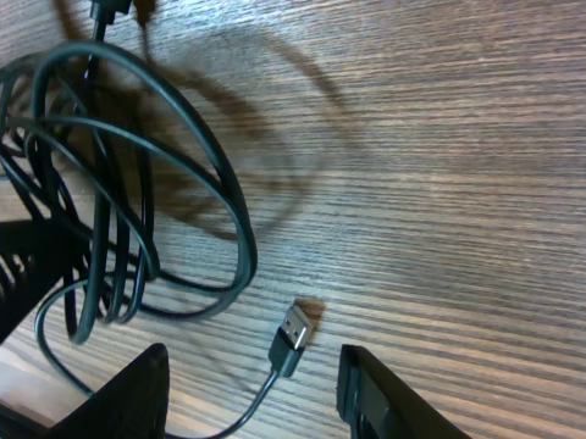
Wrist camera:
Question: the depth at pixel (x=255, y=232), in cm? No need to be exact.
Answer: 15

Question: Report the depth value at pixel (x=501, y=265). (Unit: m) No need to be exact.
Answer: 0.12

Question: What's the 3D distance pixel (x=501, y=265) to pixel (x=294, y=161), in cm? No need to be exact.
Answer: 7

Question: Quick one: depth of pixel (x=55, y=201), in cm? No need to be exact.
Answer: 17

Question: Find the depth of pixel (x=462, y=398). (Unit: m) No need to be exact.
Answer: 0.15

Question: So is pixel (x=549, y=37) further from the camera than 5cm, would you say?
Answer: yes

